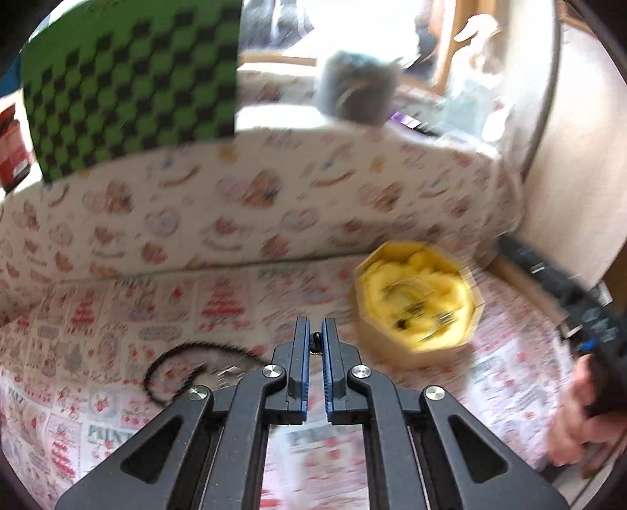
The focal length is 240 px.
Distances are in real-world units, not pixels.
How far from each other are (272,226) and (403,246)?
13.5cm

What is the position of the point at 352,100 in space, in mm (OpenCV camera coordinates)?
(36, -144, 177)

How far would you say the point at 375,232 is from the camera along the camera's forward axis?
273mm

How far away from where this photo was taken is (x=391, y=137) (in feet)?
0.621

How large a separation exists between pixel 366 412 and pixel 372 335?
0.404ft

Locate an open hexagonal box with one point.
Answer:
(417, 302)

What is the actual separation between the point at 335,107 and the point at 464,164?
0.546ft

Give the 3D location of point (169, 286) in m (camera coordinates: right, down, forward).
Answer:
(-0.148, 0.025, 0.218)

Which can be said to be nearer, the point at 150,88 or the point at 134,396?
the point at 150,88

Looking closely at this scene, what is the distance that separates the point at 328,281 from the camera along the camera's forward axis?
24.6cm

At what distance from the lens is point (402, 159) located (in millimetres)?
206

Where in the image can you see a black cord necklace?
(155,363)

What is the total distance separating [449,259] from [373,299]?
0.108 metres

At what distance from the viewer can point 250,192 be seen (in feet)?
0.634

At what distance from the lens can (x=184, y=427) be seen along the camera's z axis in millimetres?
50

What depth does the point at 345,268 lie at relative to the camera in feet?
0.858

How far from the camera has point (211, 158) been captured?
16.0cm

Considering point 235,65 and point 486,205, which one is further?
point 486,205
